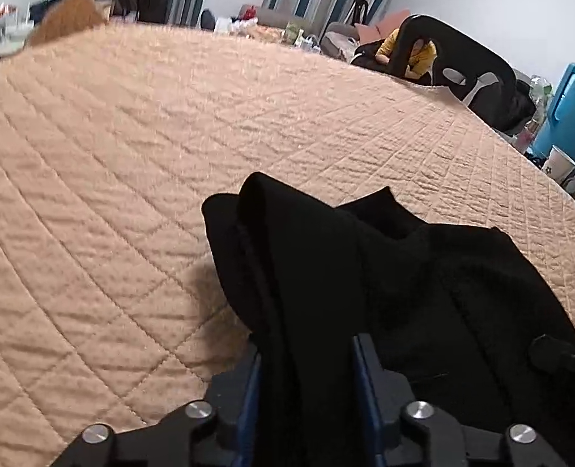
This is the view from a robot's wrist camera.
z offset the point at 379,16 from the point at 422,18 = 302.3 cm
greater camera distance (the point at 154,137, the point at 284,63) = The point at 284,63
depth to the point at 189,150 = 25.4 cm
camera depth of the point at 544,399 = 13.4 cm
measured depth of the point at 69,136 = 22.7 cm
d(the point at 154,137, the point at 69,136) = 7.2 cm
